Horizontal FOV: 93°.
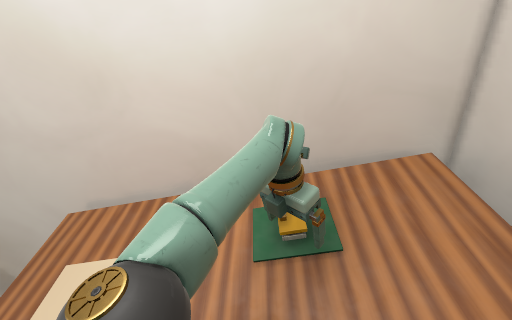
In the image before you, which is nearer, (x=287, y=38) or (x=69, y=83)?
(x=287, y=38)

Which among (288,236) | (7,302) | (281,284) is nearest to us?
(281,284)

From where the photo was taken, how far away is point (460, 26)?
22.68 inches

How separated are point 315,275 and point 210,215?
358 millimetres

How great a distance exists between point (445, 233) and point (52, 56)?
0.994m

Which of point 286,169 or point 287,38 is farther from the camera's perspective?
point 287,38

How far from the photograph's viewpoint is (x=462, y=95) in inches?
26.56

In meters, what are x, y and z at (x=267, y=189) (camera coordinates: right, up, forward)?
(0.021, -0.054, 0.450)

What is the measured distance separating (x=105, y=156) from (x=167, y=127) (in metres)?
0.240

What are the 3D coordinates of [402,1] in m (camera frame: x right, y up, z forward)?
(0.327, 0.354, 0.546)

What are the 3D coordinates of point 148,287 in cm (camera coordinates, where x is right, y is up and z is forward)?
(-7.4, -8.8, 16.9)

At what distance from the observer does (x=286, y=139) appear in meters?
0.357

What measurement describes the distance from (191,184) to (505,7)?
36.63 inches

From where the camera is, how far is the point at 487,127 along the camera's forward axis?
63.5cm

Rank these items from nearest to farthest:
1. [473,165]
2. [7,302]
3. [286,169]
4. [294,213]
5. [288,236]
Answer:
[286,169]
[294,213]
[288,236]
[7,302]
[473,165]

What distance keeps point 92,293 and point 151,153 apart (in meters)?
0.660

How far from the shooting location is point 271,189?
0.425m

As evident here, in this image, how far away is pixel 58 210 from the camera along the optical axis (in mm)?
914

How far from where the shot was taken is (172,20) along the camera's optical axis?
0.561 meters

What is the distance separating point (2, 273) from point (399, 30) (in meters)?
1.843

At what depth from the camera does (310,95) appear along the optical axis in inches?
26.34

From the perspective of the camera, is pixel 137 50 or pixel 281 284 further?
pixel 137 50

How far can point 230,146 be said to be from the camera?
76.1 centimetres
